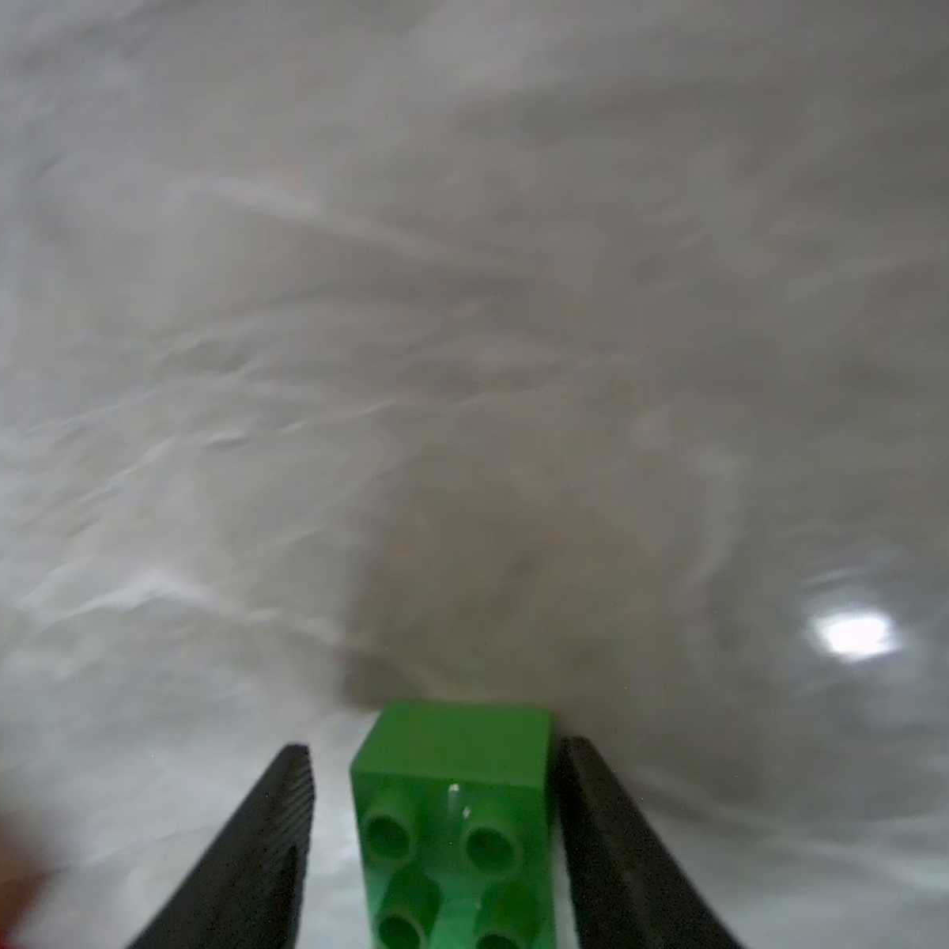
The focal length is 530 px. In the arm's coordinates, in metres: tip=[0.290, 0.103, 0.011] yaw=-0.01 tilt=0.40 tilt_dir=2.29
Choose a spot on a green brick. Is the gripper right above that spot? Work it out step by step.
Green brick: at (457, 823)
Going straight down, the gripper lands at: (434, 776)
Gap right in the picture ~ 0.007 m
Gap up in the picture ~ 0.004 m
Picture right, in the arm's axes = (cos(yaw), sin(yaw)) = (cos(-0.01), sin(-0.01)) = (1.000, -0.010)
Picture up, in the arm's axes = (-sin(yaw), cos(yaw)) = (0.010, 1.000)
Move = gap right * picture right + gap up * picture up = 0.007 * (1.000, -0.010) + 0.004 * (0.010, 1.000) = (0.007, 0.004) m
Target = tip + move = (0.290, 0.103) + (0.007, 0.004) = (0.297, 0.107) m
Distance to move = sqrt(0.007**2 + 0.004**2) = 0.008 m
Lined up (within 0.02 m)? 0.008 < 0.02, so yes
